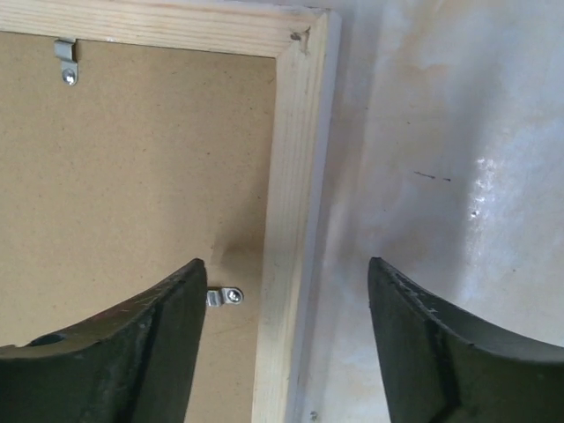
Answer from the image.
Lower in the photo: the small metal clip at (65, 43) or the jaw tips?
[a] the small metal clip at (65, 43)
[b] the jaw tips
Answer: [b] the jaw tips
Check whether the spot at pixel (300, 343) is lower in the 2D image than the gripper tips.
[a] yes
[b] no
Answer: [a] yes
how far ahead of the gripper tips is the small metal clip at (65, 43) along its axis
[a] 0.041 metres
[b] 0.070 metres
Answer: [b] 0.070 metres
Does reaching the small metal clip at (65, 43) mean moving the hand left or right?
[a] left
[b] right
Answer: [a] left
